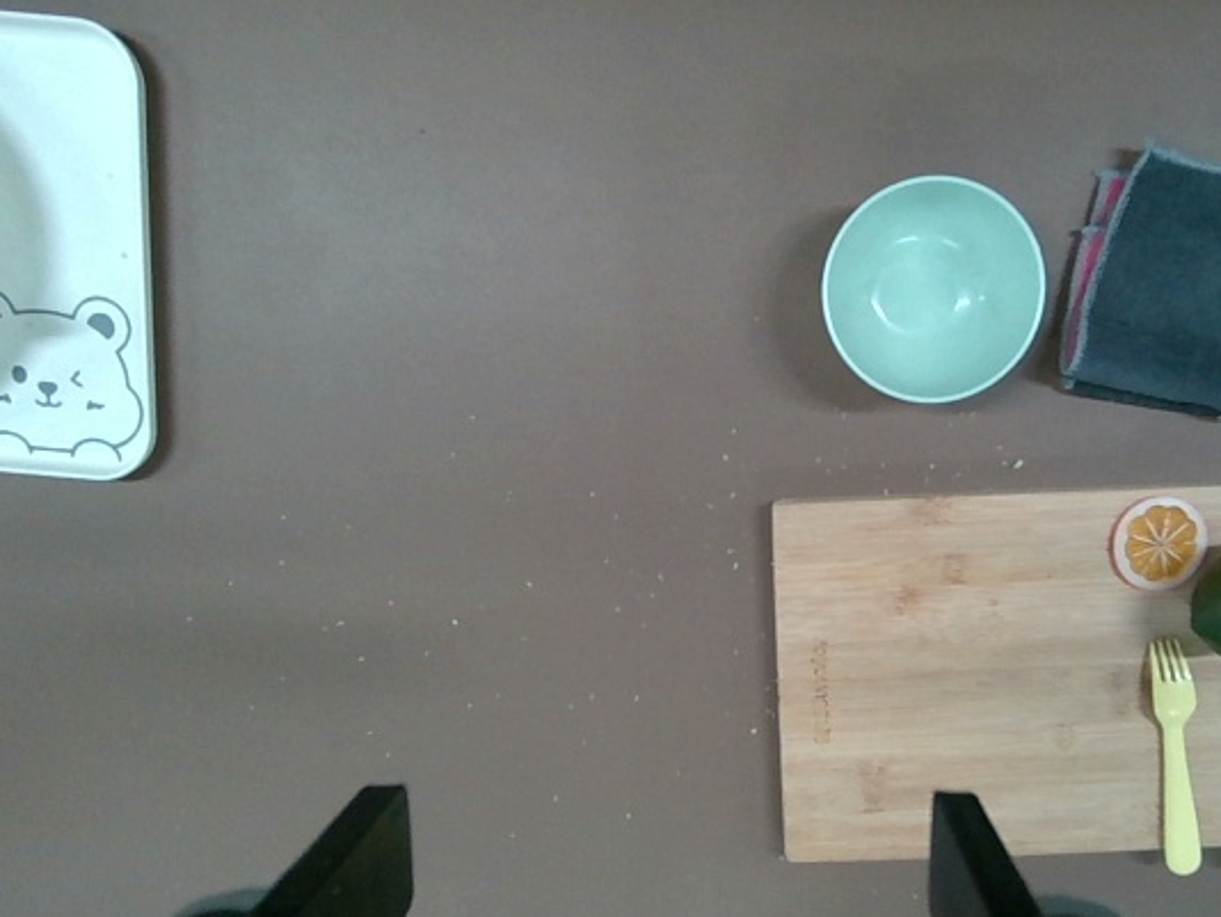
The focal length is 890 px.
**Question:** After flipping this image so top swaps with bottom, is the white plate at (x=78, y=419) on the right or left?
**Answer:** Left.

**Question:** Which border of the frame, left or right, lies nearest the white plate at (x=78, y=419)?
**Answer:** Left.

